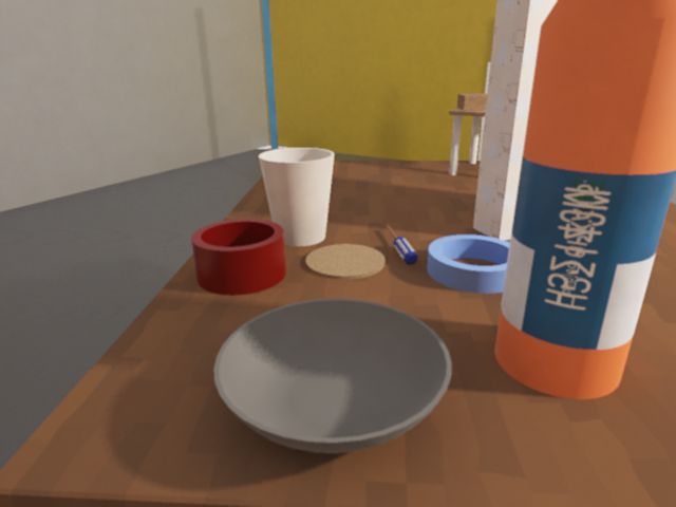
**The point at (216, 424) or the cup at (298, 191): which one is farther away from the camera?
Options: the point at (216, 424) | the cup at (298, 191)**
the cup at (298, 191)

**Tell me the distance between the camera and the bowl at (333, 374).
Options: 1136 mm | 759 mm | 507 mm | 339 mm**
339 mm

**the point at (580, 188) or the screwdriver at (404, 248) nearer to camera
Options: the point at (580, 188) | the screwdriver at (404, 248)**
the point at (580, 188)

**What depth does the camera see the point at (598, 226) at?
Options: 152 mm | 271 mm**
271 mm

